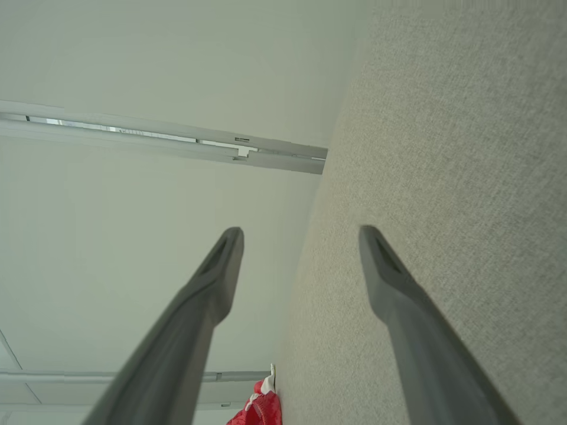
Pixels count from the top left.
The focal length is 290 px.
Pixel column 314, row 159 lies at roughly 74.9 centimeters from the camera.
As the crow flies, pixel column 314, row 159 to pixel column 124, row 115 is 45.6 centimeters.
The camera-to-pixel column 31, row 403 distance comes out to 109.3 centimeters.
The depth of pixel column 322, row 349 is 32.5 centimeters.
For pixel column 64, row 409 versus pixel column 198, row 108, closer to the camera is pixel column 198, row 108.
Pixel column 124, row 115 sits 65.3 centimeters from the camera.
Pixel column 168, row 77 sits 61.9 centimeters from the camera.
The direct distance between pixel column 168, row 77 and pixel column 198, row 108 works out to 8.5 centimeters.
